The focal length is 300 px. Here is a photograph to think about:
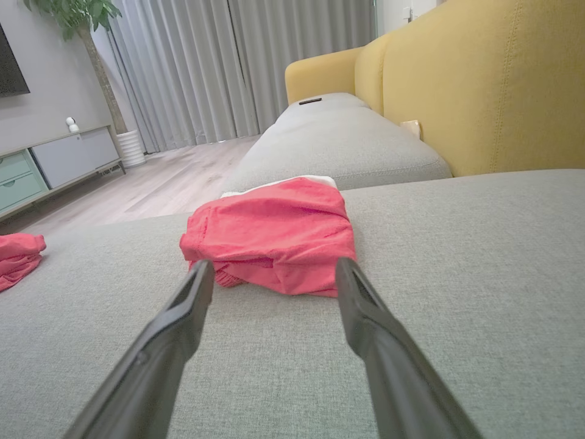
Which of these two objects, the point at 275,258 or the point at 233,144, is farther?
the point at 233,144

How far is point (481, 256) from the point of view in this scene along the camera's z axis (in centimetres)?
27.0

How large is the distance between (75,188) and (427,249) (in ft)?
11.322

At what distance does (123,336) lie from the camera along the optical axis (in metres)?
0.244

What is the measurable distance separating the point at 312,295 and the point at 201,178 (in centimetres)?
220.1

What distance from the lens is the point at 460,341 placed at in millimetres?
198

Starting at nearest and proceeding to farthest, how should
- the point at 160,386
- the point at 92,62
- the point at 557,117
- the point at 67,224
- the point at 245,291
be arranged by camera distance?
1. the point at 160,386
2. the point at 245,291
3. the point at 557,117
4. the point at 67,224
5. the point at 92,62

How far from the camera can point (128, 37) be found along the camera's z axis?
11.657 ft

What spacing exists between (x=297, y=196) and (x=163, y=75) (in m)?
4.141

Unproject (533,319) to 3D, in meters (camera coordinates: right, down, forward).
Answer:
(0.164, 0.068, 0.206)

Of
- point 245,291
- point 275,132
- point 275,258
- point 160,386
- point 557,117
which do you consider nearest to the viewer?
point 160,386

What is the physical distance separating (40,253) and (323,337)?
0.504 m

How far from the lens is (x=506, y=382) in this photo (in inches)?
6.74

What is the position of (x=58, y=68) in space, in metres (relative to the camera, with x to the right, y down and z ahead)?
(-2.250, -1.464, 2.781)

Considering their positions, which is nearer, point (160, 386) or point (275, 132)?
point (160, 386)

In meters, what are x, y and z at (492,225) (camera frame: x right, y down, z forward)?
(0.202, 0.006, 0.315)

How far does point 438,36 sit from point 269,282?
842mm

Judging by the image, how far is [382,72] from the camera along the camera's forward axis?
1577 mm

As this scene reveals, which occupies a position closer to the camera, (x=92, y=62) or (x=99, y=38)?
(x=92, y=62)

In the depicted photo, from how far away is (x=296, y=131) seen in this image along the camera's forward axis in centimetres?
111.9

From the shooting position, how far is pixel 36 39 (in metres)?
2.566

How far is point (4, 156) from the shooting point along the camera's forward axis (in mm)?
1836

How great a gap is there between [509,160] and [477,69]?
0.185 metres
